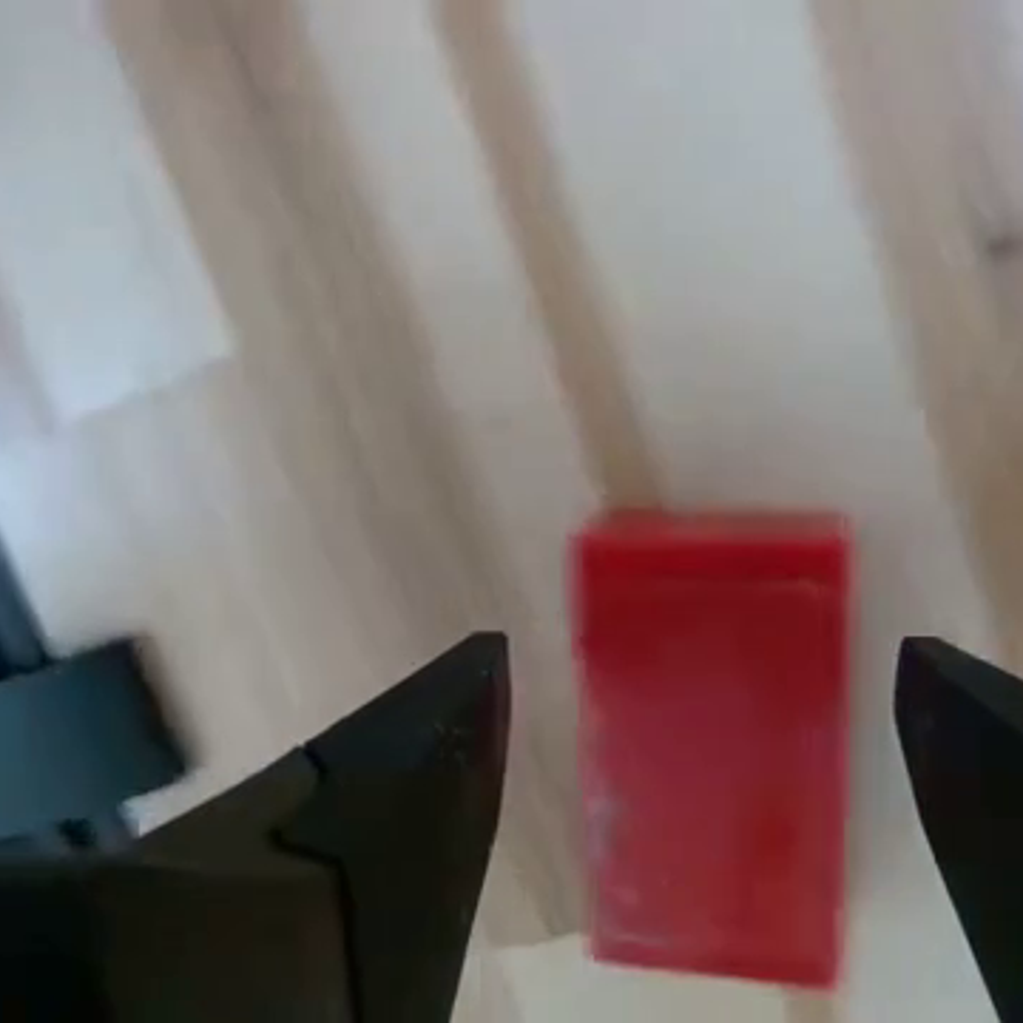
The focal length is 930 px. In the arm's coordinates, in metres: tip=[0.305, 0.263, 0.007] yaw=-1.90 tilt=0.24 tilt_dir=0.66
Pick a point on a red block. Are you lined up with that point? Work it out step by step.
Red block: pixel (708, 592)
Where the gripper would land: (707, 676)
Error right in the image ≈ 0.000 m
Error up in the image ≈ 0.012 m
Image right, in the arm's axes = (cos(yaw), sin(yaw)) = (cos(-1.90), sin(-1.90)) = (-0.323, -0.946)
Image up, in the arm's axes = (-sin(yaw), cos(yaw)) = (0.946, -0.323)
Move = error right * image right + error up * image up = 0.000 * (-0.323, -0.946) + 0.012 * (0.946, -0.323) = (0.011, -0.004) m
Target = tip + move = (0.305, 0.263) + (0.011, -0.004) = (0.316, 0.259) m
Distance to move = sqrt(0.011^2 + (-0.004)^2) = 0.012 m
Lined up (within 0.02 m)? 0.012 < 0.02, so yes
